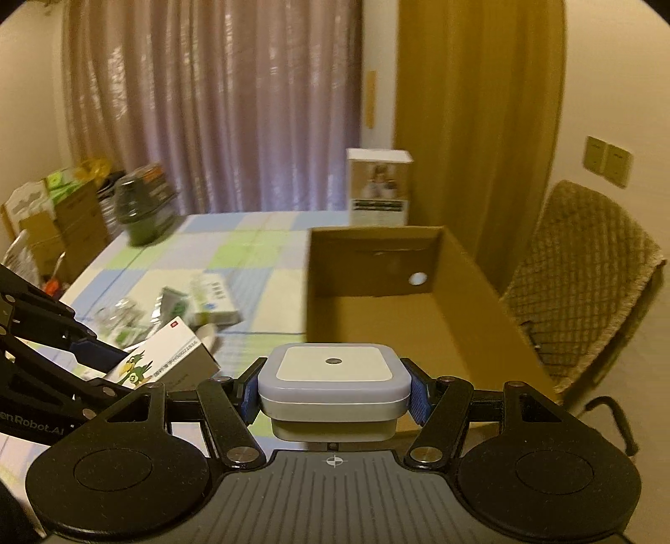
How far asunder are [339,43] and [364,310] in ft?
4.46

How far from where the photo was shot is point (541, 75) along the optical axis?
0.56 metres

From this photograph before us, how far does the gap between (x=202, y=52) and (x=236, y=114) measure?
409mm

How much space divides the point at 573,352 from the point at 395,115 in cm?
70.7

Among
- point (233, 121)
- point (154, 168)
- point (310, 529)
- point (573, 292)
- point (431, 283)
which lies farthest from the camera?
point (233, 121)

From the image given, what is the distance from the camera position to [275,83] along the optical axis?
128.2cm

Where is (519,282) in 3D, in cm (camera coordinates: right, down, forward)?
(55.5, -2.3, 82.5)

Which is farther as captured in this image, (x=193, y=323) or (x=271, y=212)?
(x=271, y=212)

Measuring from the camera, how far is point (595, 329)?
0.50m

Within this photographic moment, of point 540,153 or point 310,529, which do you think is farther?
point 540,153

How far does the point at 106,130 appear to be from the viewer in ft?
4.32

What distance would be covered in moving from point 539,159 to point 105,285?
116.7 cm

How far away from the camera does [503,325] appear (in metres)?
0.30

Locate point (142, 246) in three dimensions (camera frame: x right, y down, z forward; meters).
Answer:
(-0.479, -0.110, 0.680)

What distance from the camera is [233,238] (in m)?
0.70

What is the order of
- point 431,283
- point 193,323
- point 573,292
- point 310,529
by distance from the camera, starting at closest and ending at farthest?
point 310,529 < point 193,323 < point 431,283 < point 573,292

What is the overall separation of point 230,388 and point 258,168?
1655 millimetres

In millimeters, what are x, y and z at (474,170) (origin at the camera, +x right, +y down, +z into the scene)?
(382, -324, 747)

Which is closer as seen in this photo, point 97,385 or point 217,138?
point 97,385

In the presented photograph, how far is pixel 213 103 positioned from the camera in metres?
1.31

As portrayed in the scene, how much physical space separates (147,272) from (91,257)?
0.95 meters

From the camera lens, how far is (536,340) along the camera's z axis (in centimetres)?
72.0

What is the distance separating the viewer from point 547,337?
0.68m
